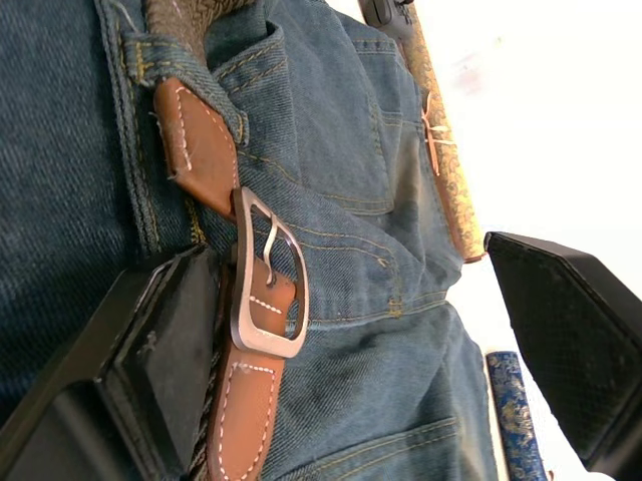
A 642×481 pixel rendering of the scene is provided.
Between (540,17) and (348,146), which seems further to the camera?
(540,17)

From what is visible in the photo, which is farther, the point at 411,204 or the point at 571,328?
the point at 411,204

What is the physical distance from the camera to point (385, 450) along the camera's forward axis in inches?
7.01

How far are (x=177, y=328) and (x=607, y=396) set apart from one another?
2.83 inches

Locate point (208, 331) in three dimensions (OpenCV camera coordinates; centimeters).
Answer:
(-2.5, 2.0, 8.6)

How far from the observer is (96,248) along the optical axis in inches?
3.35

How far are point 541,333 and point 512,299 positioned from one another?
0.012m

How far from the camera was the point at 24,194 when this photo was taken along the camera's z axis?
0.247ft

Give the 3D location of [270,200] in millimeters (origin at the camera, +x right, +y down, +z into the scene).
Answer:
(-17, -13, 137)

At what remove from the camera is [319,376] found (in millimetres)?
144

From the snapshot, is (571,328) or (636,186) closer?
(571,328)

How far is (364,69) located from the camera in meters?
0.296

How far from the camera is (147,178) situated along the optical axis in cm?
9.5

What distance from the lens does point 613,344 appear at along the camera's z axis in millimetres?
60

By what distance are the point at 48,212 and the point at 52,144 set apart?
0.015 meters

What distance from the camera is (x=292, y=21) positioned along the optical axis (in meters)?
0.220

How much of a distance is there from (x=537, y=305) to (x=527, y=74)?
64.2cm

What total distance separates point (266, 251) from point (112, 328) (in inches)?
2.27

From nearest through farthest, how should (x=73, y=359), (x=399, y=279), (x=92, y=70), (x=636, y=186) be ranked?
(x=73, y=359), (x=92, y=70), (x=399, y=279), (x=636, y=186)

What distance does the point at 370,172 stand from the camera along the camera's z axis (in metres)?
0.259

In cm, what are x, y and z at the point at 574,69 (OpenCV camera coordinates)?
(37.6, -24.9, 57.1)

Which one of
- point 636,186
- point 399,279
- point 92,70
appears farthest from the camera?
point 636,186

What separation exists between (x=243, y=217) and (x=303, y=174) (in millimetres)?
82
